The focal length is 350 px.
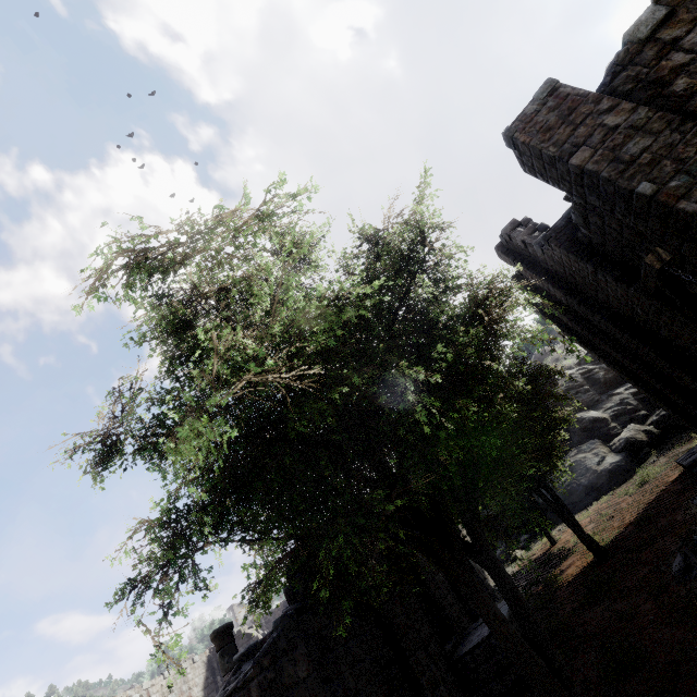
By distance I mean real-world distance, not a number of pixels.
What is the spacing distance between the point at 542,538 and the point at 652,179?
1102 inches

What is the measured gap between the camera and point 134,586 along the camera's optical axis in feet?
15.8

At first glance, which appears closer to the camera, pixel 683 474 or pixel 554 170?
pixel 554 170

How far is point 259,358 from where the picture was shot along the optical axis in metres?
4.29

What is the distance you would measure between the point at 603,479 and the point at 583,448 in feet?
11.9

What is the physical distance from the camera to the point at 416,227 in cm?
728

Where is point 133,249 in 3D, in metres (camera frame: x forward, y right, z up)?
(4.52, -2.79, 1.28)

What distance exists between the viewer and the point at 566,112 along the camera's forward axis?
7012 mm

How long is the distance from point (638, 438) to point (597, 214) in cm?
2555

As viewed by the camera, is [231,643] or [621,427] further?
[621,427]

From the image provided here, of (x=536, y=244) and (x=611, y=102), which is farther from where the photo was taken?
(x=536, y=244)

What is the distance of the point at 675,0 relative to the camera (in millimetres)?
6543

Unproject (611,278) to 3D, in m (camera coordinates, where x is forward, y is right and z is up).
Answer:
(10.16, 7.67, 2.05)

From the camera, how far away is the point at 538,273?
53.1 feet

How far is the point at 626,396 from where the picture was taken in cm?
3088

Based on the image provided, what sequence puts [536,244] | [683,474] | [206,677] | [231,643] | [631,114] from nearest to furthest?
1. [631,114]
2. [231,643]
3. [536,244]
4. [683,474]
5. [206,677]

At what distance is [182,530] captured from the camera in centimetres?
472

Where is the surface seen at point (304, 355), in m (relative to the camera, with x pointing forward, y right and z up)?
(5.14, -0.65, -0.10)

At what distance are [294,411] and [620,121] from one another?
7776 mm

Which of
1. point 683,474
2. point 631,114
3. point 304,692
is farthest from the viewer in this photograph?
point 683,474

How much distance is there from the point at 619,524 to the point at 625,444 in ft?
36.8

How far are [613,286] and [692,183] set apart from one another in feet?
18.7

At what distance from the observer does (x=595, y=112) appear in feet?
21.9
